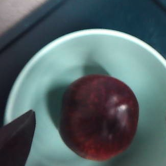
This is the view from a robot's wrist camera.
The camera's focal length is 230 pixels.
Compute the x-y correction (gripper frame, no approach) needed to point the gripper at the plum at <99, 117>. 0.3 cm to the left, 1.6 cm down
What is the depth gap between the gripper fingertips and the plum at <99, 117>, along the approach direction only? Approximately 2.2 cm
